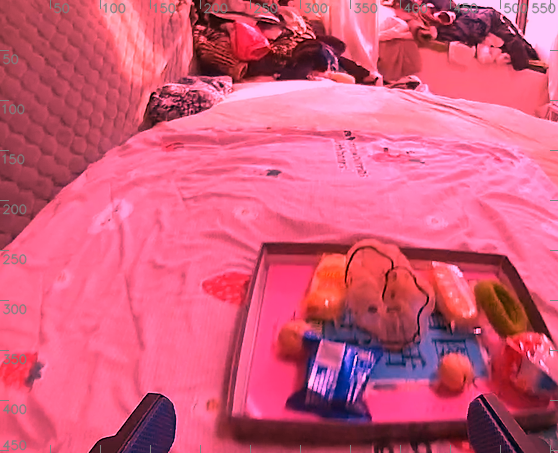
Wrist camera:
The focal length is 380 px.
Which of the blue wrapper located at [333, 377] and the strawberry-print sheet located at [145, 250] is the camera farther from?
The strawberry-print sheet is farther.

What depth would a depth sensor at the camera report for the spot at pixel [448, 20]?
I'd estimate 236.1 centimeters.

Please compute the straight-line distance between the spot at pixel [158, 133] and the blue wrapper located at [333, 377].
I'd say 77.2 centimeters.

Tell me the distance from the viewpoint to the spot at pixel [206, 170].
Somewhere near 68.5 centimeters.

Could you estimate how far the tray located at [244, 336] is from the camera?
Somewhere near 33.7 centimeters.

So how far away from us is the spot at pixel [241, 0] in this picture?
Its depth is about 173.2 centimeters.

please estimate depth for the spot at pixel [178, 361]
33.5 centimeters, roughly.

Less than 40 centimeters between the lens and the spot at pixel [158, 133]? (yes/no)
no

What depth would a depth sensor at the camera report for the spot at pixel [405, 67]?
Its depth is about 243.8 centimeters.

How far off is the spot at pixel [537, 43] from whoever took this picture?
Looks like 240.2 centimeters.

